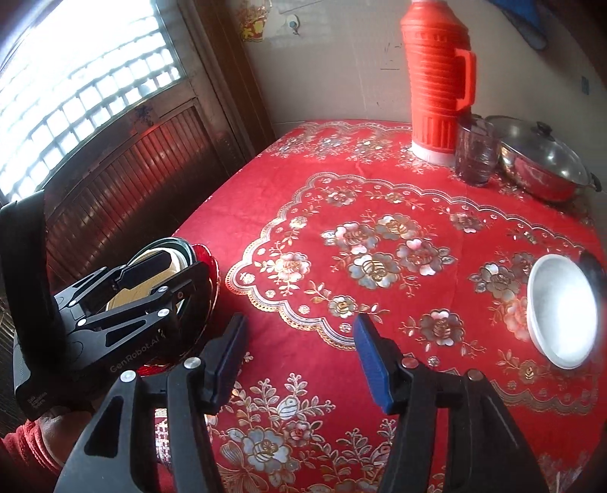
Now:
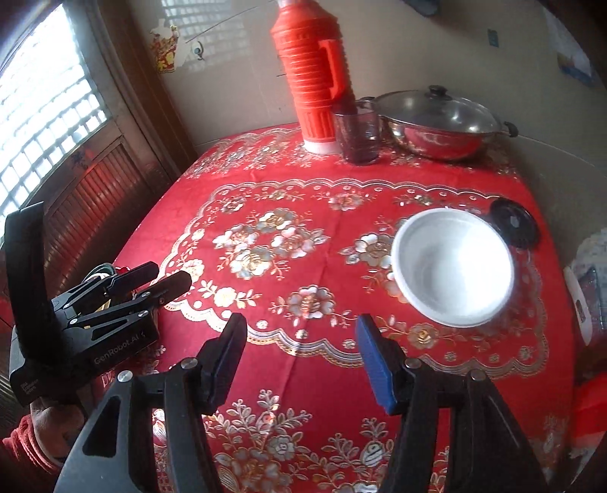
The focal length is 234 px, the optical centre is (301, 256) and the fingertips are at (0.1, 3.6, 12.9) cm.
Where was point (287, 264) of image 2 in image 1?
[417, 280]
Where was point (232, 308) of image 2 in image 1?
[352, 321]
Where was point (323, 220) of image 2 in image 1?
[447, 238]
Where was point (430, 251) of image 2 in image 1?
[539, 294]
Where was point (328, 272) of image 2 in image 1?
[458, 297]
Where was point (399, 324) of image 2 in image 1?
[514, 359]
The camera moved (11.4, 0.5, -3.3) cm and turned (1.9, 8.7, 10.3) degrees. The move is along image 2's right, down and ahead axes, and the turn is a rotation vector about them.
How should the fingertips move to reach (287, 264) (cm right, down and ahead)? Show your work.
Match in image 1: (417, 280)
Lens distortion: too large to triangulate
Depth by eye ≈ 29.2 cm
Right of the camera = (x - centre x) · depth / focal length = (287 - 301) · 29.2 / 234 = -1.7 cm
Down from the camera = (y - centre y) · depth / focal length = (264 - 256) · 29.2 / 234 = 1.0 cm
From the fingertips = (right, down, depth) - fingertips = (-1.7, 1.0, 29.2) - (0.1, 3.6, 12.9) = (-1.8, -2.6, 16.3) cm
Between the fingers? no
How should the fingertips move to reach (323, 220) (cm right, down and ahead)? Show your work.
Match in image 1: (447, 238)
Lens distortion: too large to triangulate
Depth by eye ≈ 32.5 cm
Right of the camera = (x - centre x) · depth / focal length = (323 - 301) · 32.5 / 234 = 3.1 cm
Down from the camera = (y - centre y) · depth / focal length = (220 - 256) · 32.5 / 234 = -5.0 cm
From the fingertips = (right, down, depth) - fingertips = (3.1, -5.0, 32.5) - (0.1, 3.6, 12.9) = (3.0, -8.6, 19.6) cm
Between the fingers? no
